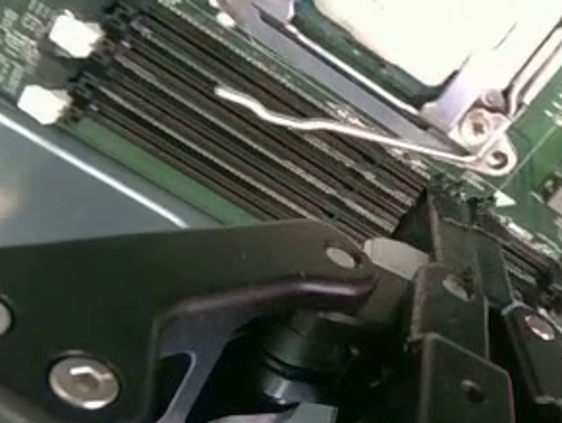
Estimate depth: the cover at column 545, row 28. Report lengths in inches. 7.2 in
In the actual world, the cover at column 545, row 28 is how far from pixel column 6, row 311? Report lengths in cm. 14.9 cm
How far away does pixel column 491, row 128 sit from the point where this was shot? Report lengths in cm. 19.6 cm
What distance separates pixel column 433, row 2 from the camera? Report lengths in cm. 18.2 cm
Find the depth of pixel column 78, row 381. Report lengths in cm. 7.2 cm
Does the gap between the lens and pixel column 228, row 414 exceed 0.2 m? no
